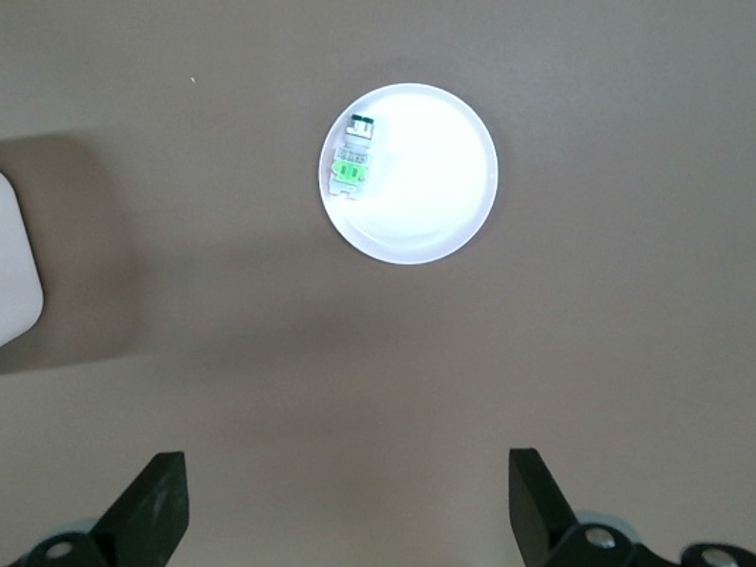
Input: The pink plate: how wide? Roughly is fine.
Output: 19 cm
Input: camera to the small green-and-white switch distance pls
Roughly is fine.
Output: 55 cm
